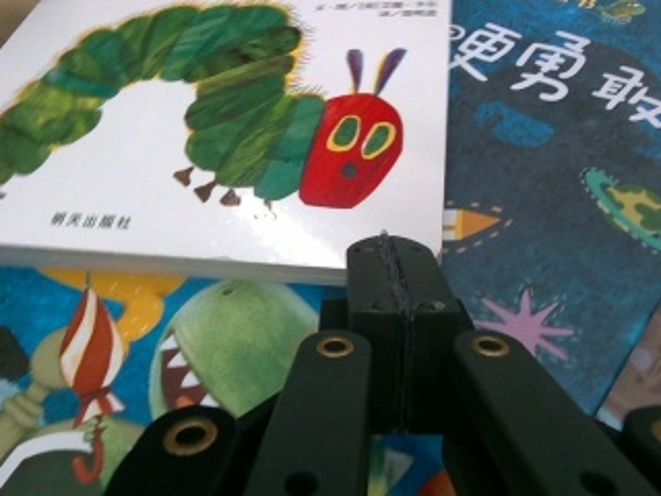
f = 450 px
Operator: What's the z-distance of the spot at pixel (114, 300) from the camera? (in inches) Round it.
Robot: 5
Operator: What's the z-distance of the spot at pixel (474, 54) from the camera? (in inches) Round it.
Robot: 6
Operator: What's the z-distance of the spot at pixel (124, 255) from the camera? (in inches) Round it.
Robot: 4
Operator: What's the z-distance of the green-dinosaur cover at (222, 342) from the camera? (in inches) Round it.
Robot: 5
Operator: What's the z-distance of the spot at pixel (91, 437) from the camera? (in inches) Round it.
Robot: 4
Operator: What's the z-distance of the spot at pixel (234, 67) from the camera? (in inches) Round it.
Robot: 6
